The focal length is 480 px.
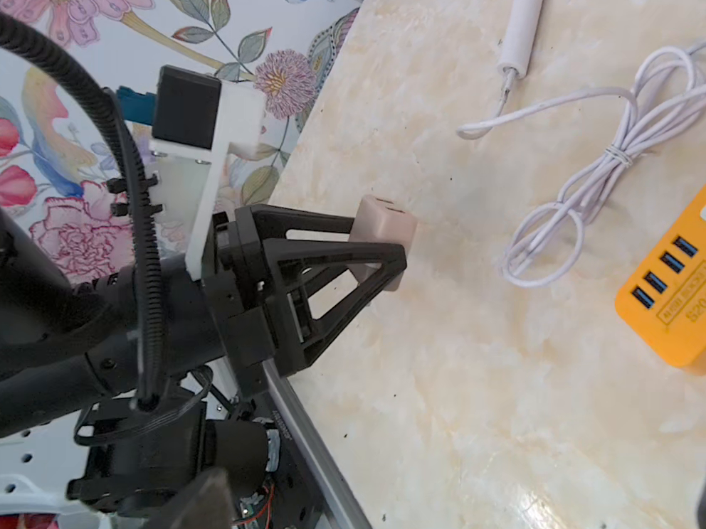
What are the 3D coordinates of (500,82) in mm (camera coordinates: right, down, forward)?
(126, -146, 383)

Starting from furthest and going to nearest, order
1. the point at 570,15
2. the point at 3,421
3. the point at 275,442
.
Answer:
the point at 275,442
the point at 570,15
the point at 3,421

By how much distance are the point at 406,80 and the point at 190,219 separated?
0.33 metres

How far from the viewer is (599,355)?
257 mm

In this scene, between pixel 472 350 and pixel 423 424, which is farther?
pixel 423 424

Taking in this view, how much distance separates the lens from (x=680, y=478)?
209mm

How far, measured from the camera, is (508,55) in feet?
1.18

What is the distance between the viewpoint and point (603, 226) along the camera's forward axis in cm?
27.3

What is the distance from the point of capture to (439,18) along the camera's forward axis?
0.48m

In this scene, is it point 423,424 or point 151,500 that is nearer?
point 423,424

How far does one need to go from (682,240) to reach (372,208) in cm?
17.2

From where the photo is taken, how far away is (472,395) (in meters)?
0.33

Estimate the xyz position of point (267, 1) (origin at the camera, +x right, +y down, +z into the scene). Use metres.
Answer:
(-0.108, -0.330, 0.663)

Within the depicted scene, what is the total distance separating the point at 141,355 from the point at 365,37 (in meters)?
0.49

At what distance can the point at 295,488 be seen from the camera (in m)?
0.45

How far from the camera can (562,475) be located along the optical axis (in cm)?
26.0

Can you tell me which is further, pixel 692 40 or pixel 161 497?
pixel 161 497

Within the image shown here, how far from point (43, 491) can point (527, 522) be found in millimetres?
333

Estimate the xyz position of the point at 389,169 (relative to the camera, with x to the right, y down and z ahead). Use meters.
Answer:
(0.040, -0.091, 0.485)

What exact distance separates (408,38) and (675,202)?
0.37 metres

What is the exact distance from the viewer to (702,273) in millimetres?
194

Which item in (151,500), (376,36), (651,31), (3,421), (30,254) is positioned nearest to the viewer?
(30,254)

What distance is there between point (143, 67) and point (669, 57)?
59.4cm
